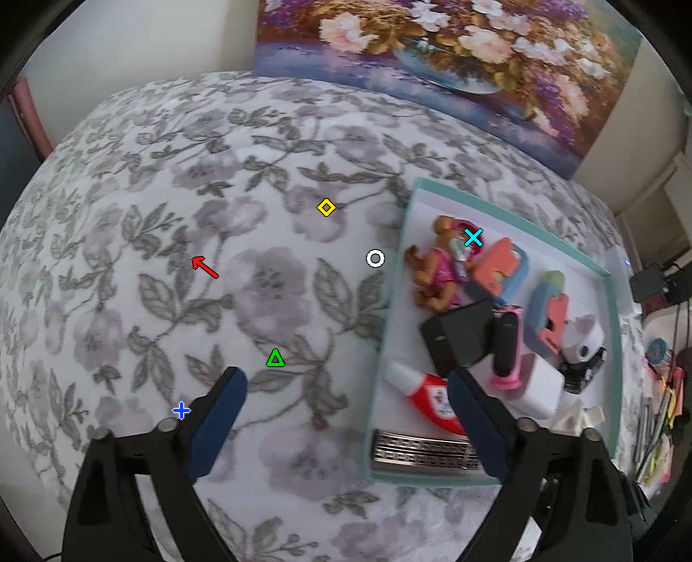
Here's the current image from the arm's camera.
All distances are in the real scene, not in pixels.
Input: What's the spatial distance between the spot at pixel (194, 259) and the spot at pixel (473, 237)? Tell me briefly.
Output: roughly 0.223 metres
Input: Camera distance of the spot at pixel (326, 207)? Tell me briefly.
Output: About 0.223 metres from the camera.
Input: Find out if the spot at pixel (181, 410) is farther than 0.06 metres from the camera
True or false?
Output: True
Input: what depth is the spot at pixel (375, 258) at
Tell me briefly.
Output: 0.209 metres.
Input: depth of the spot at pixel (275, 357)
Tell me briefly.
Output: Roughly 0.173 metres from the viewpoint.
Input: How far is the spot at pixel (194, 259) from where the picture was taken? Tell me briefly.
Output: 0.191 metres from the camera.
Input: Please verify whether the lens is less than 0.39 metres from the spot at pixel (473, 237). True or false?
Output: True
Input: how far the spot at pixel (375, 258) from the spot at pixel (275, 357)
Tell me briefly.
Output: I get 0.108 metres.
